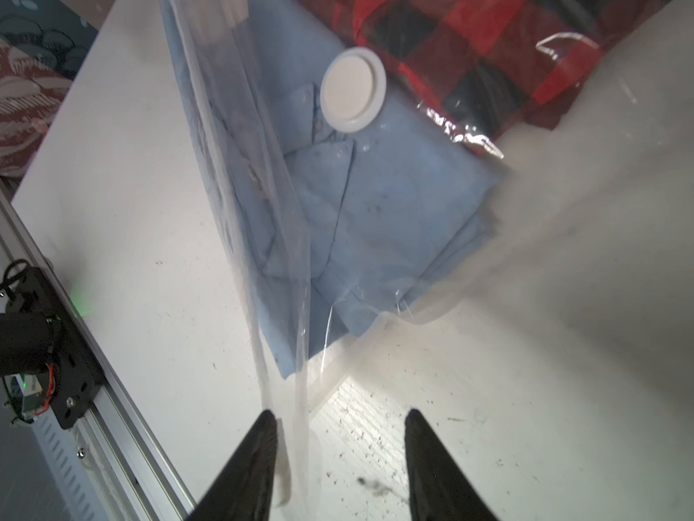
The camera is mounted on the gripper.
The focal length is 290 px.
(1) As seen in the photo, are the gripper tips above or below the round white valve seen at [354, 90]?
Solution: below
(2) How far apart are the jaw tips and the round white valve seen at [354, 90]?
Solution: approx. 17.2 cm
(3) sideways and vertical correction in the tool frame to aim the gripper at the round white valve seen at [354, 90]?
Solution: right 1.1 cm, up 9.4 cm
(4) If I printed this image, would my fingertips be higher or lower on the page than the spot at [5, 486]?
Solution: higher
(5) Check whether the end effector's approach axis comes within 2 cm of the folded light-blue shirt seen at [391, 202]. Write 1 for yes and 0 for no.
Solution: 0
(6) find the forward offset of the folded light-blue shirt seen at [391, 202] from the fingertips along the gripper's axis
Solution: approx. 12.0 cm
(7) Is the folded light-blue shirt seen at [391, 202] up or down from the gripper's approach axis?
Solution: up
